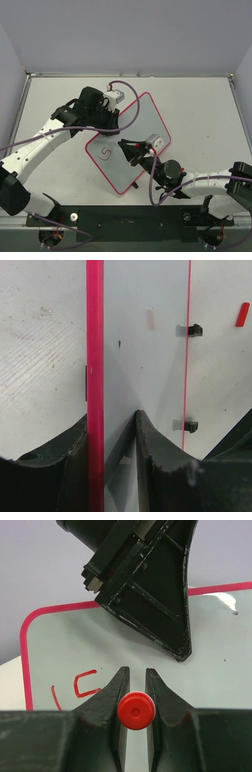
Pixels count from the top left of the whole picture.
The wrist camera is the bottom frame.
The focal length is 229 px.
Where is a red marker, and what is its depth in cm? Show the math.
Location: (135, 710)
Opposite edges: (136, 691), (136, 730)
Size in the image = 730 − 691 = 39 px
True size ≈ 1.3 cm
Depth = focal length × true size ÷ size in the image = 229 × 1.3 ÷ 39 = 7.6 cm
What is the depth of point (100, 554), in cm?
14.2
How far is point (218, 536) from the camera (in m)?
0.673
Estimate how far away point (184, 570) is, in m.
0.156
